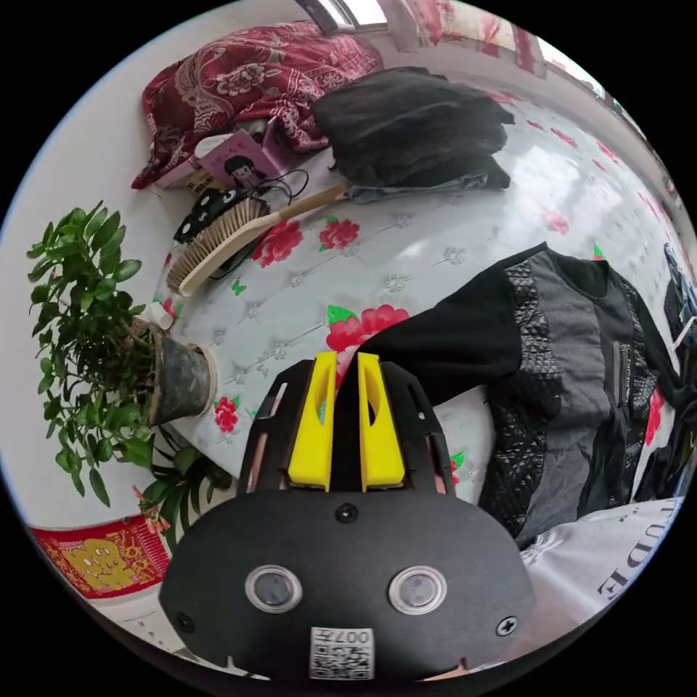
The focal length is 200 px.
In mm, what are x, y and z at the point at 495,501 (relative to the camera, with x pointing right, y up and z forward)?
(235, -238, 225)

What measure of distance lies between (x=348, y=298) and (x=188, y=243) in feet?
1.967

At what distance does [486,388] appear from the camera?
279 mm

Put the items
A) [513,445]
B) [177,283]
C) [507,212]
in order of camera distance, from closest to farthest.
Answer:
1. [513,445]
2. [507,212]
3. [177,283]

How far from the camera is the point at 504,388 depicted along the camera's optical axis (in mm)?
250

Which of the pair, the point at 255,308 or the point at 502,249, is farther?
the point at 255,308

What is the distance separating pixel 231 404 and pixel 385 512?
18.74 inches

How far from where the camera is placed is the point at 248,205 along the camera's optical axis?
40.0 centimetres

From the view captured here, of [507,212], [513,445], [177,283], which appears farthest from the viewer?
[177,283]

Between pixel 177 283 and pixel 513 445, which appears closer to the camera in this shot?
pixel 513 445

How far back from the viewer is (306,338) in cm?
38.0

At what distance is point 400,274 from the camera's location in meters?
0.341

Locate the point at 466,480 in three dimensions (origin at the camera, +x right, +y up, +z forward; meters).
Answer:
(0.192, -0.208, 0.266)

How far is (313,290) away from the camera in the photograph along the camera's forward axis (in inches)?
15.28

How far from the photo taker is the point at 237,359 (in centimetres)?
42.9

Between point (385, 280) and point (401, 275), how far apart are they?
0.099ft

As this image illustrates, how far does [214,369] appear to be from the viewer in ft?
1.442

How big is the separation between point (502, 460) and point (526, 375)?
13.5 centimetres

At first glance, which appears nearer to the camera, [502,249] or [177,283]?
[502,249]

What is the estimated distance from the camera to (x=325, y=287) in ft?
1.248

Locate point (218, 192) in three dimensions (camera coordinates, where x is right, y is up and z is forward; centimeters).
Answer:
(-44.5, 54.5, 46.7)

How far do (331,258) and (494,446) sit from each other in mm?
454

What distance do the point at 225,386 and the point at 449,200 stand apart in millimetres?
659
